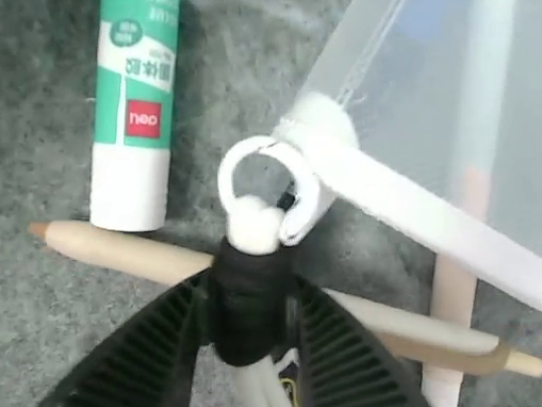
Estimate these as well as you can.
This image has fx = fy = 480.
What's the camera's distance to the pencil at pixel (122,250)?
~13.5 cm.
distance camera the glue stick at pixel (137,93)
~12.0 cm.
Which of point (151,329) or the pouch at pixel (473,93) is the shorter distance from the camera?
Point (151,329).
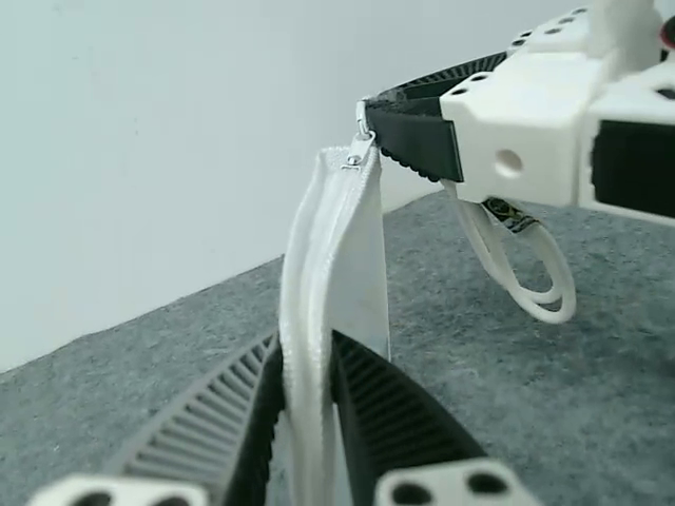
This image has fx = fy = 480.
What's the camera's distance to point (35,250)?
~45.6 cm.
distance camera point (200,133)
~46.2 cm.
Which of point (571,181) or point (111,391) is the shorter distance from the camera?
Point (571,181).
